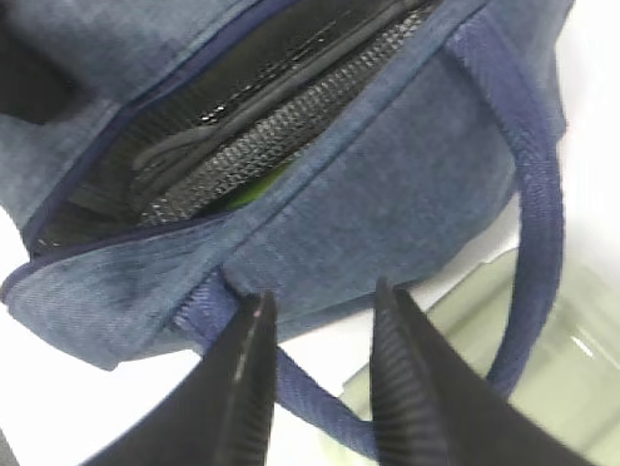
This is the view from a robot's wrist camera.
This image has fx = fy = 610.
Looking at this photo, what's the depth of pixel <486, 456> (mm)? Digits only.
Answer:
68
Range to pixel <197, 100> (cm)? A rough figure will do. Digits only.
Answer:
33
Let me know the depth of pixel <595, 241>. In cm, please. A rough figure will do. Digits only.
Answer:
32
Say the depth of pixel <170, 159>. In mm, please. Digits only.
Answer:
349
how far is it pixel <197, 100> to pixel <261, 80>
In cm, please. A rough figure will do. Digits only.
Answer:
4
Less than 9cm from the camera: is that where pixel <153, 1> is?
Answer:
No.
